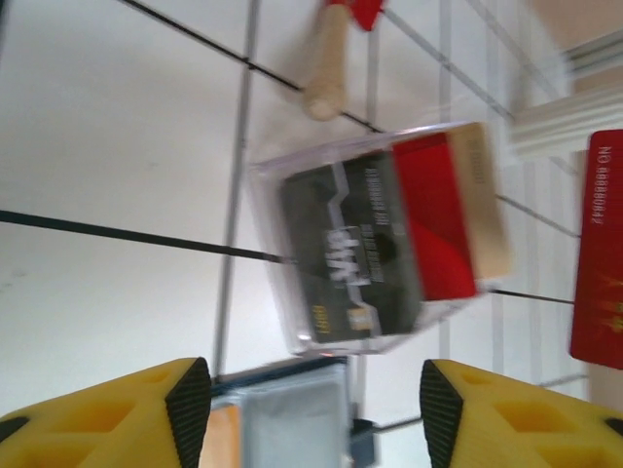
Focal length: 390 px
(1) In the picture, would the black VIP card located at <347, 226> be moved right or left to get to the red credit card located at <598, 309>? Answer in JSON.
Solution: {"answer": "right"}
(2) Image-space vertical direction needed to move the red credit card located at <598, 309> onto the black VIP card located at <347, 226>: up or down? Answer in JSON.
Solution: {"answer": "up"}
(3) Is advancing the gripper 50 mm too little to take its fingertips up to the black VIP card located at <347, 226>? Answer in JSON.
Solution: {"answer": true}
